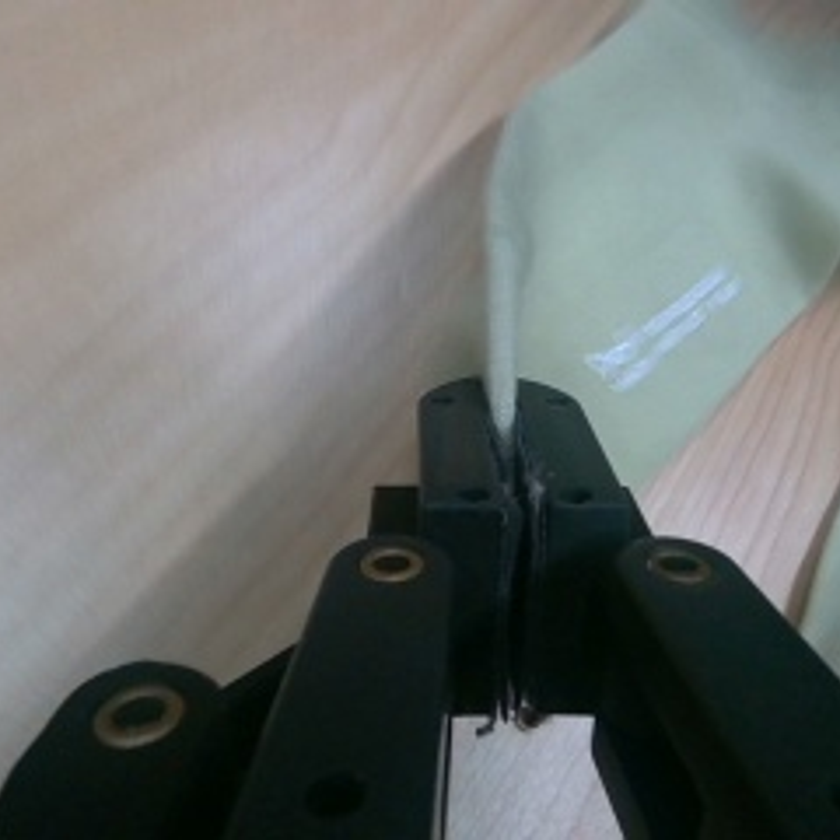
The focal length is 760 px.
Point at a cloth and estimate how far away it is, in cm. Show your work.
Pixel: (705, 176)
Endpoints: (569, 72), (762, 347)
Size in the image = √((762 - 569)² + (347 - 72)²) = 336 px
Actual size ≈ 7.7 cm
Distance from the camera = focal length · actual size / size in the image = 760 · 7.7 / 336 = 17.4 cm
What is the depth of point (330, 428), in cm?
13.7
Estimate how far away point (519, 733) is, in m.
0.124
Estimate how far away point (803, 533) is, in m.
0.149
